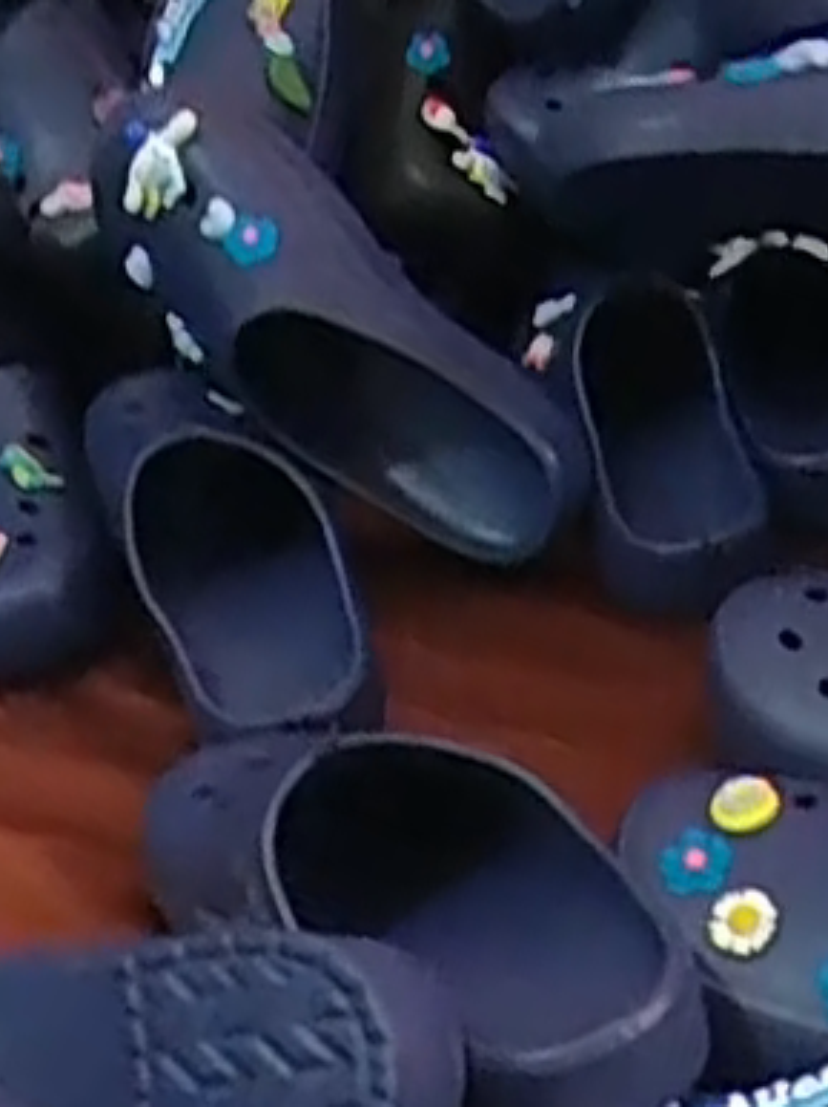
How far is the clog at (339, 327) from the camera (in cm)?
82.4
